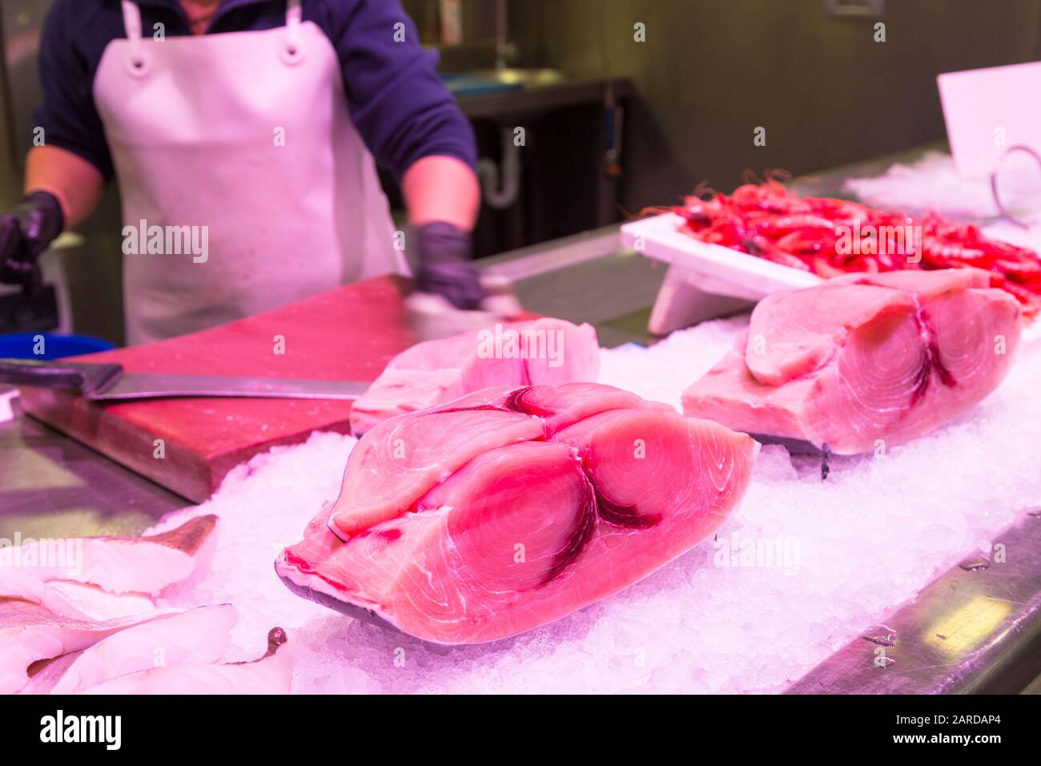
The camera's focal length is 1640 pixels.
please estimate depth for the white plastic tray located at (x=704, y=273)
About 2.15 meters
Depth of the white fish fillet located at (x=141, y=649) from the viewer?
About 1.32 meters
I'd like the distance from the camera to the second tuna steak located at (x=517, y=509).
About 1.41 meters
Measure the straight-line distance from the white plastic tray located at (x=704, y=273) to the second tuna steak located at (x=517, y=509).
About 0.82 meters
